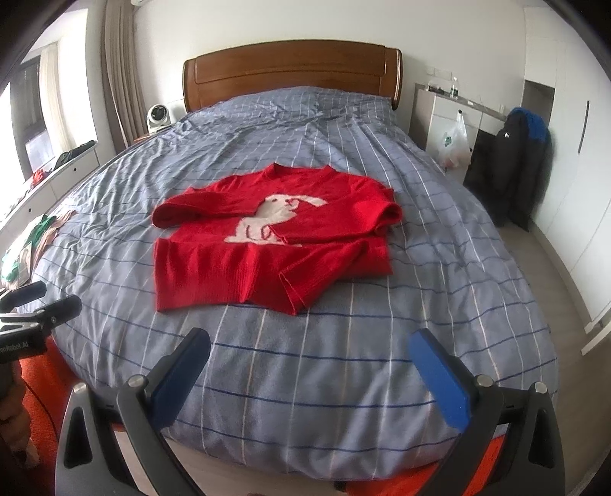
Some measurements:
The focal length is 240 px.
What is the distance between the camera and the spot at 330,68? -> 1284mm
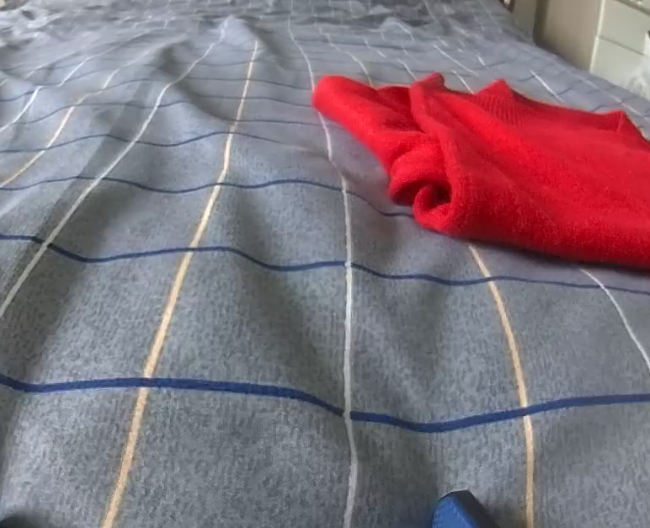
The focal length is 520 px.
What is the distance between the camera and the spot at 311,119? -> 284mm
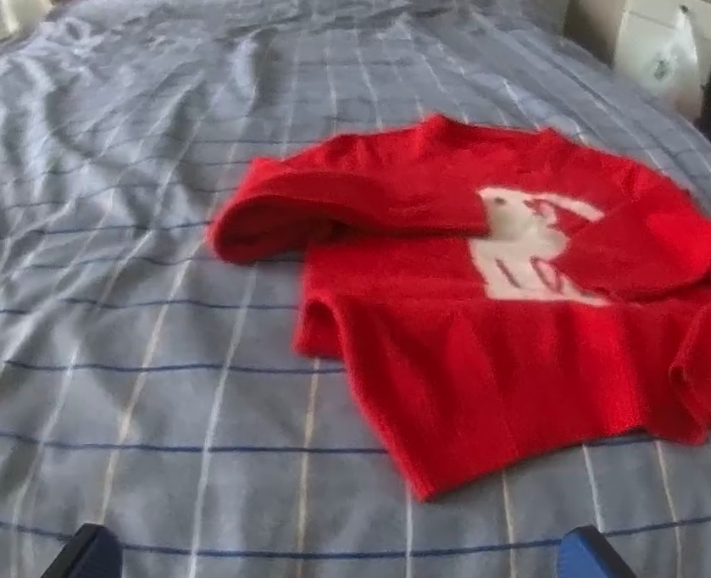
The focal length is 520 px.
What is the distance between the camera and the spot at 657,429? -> 243mm
